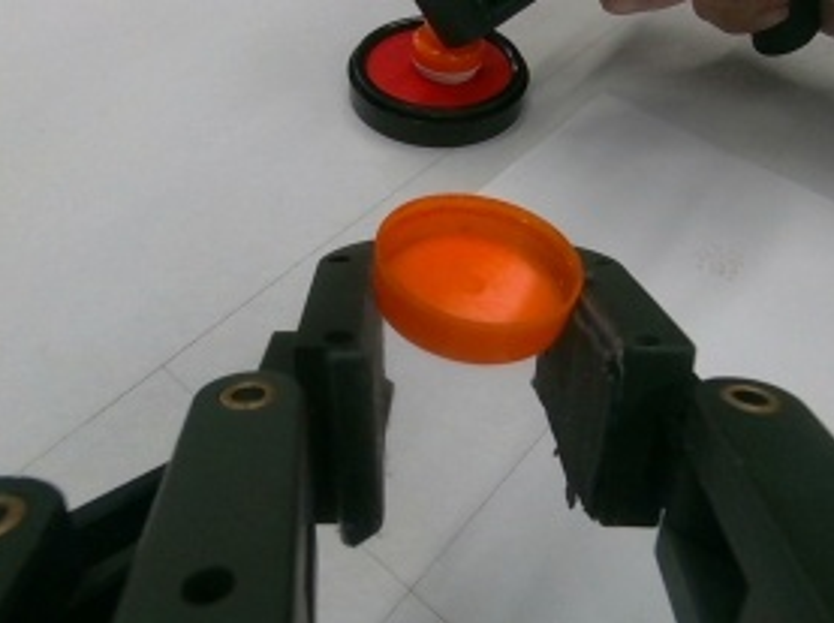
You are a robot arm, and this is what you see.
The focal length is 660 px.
**Tell me whether the red disc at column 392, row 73 needs to go down or up in the image to reach the orange round cap at column 477, row 266.**
down

**Okay, so there's the red disc. Is the orange round cap at column 477, row 266 closer to the camera than that, or farther?**
closer

**Is the orange round cap at column 477, row 266 under 2 centimeters wide? (yes/no)**
no

